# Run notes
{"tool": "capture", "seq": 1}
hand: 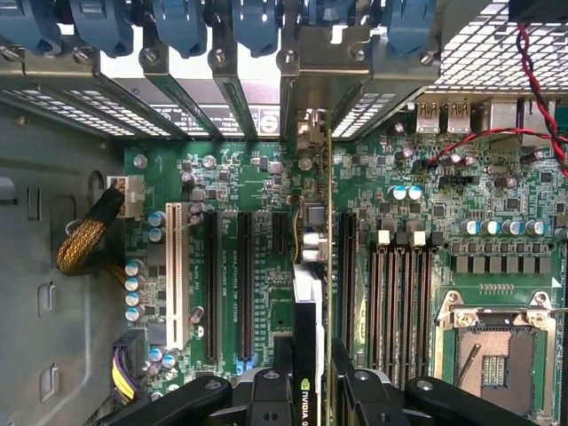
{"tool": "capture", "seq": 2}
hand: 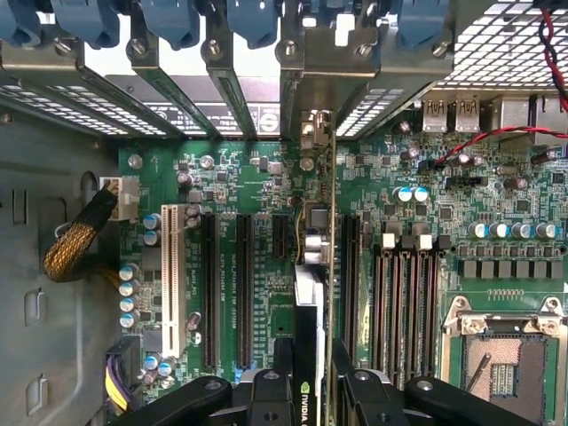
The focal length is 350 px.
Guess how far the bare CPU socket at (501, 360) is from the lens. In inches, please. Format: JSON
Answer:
{"value_in": 8.2}
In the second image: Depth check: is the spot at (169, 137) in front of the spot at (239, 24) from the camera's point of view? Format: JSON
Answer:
{"value": false}
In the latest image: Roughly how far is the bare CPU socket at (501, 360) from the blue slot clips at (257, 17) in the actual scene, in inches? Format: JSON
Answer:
{"value_in": 9.1}
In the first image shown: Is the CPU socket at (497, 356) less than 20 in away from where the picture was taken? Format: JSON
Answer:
{"value": true}
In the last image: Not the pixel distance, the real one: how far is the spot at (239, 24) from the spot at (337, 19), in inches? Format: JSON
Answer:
{"value_in": 1.1}
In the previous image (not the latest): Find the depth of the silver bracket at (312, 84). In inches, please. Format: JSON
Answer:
{"value_in": 4.3}
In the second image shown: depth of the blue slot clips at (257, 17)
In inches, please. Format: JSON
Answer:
{"value_in": 3.2}
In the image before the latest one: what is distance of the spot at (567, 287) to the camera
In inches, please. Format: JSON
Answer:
{"value_in": 8.6}
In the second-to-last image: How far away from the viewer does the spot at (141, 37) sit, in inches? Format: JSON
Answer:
{"value_in": 3.9}
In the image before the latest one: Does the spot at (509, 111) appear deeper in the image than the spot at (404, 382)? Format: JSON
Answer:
{"value": false}
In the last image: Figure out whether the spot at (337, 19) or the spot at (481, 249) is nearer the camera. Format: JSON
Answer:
{"value": "spot at (337, 19)"}
